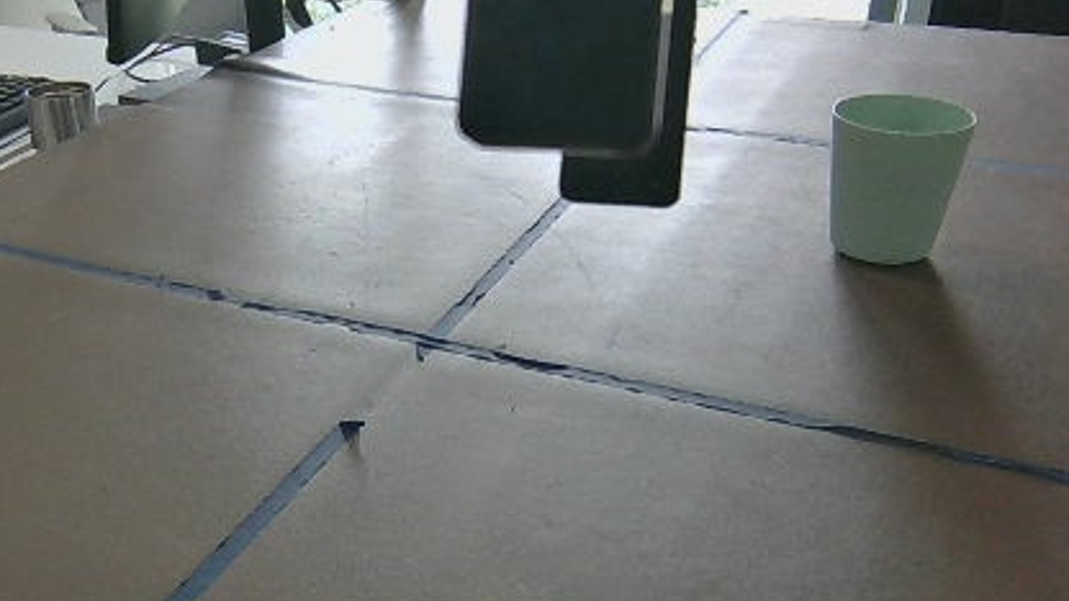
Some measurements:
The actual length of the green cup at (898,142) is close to 101 millimeters.
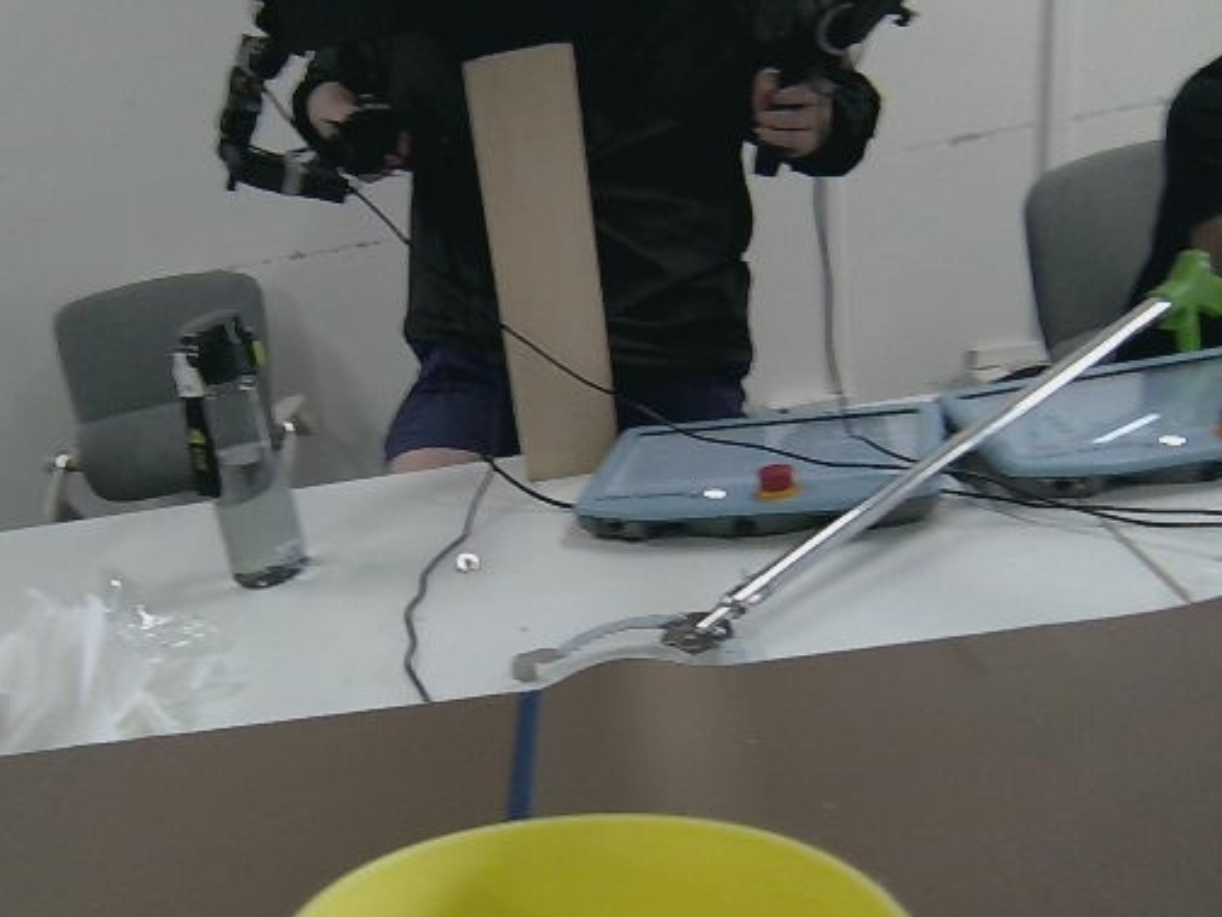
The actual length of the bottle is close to 204 millimeters.
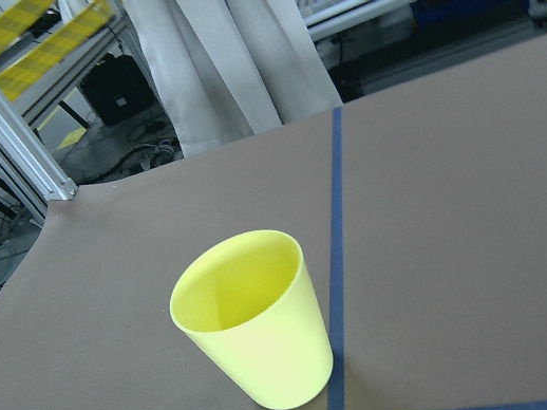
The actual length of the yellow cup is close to 101 millimeters.
